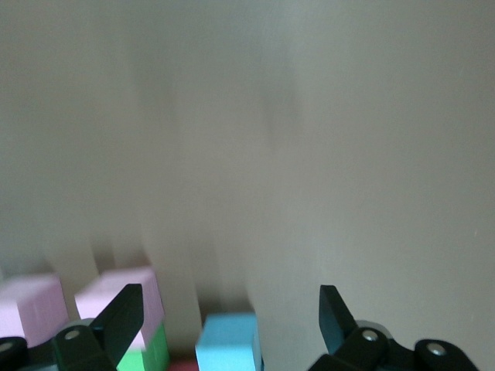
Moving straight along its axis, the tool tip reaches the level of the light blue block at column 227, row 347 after 12 cm.
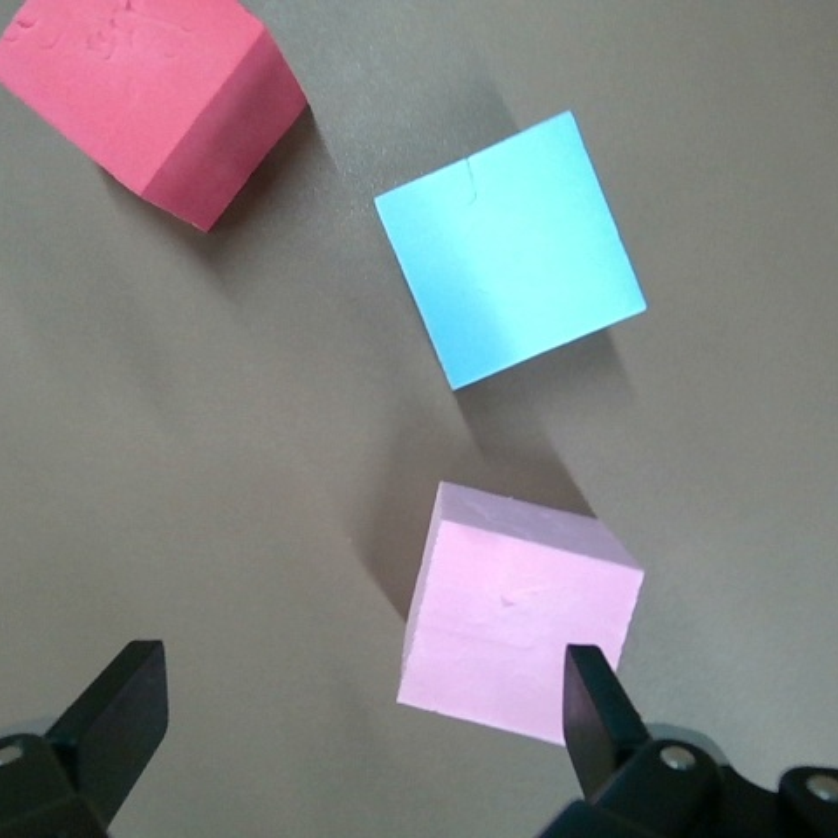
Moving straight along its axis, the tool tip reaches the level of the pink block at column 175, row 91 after 4 cm.
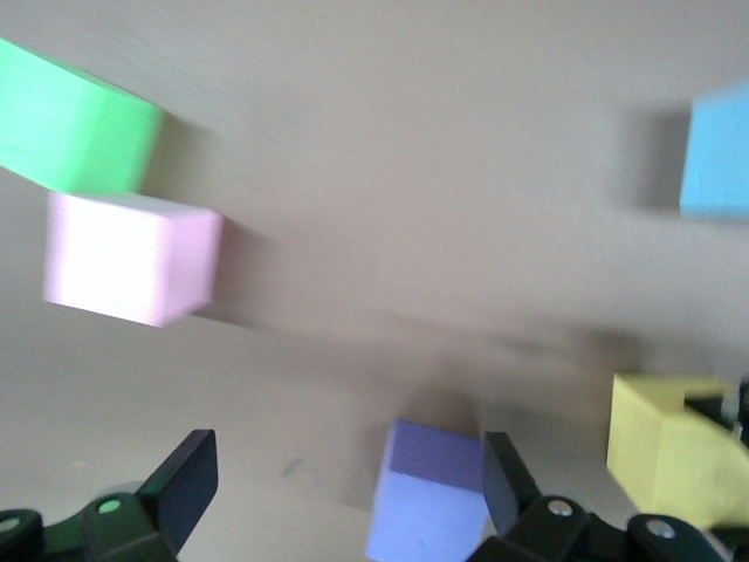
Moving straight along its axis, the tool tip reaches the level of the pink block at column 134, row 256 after 7 cm.
